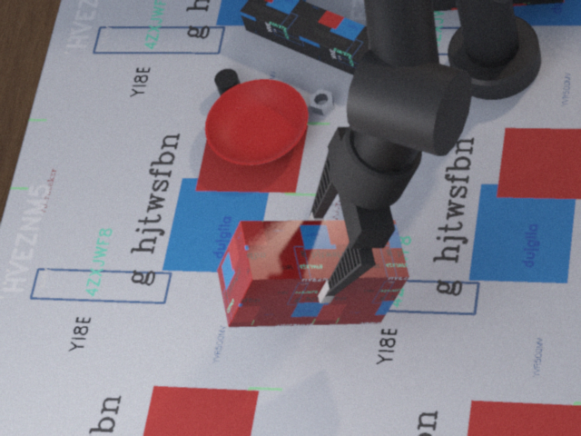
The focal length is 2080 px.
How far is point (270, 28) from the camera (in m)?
2.454
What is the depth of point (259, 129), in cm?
240.5
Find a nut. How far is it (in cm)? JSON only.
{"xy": [321, 97], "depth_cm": 241.0}
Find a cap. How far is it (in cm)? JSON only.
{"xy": [226, 80], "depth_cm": 242.8}
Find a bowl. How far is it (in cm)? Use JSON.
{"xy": [256, 122], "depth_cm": 241.1}
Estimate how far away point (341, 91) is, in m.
2.416
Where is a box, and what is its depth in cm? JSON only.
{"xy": [297, 272], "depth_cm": 204.7}
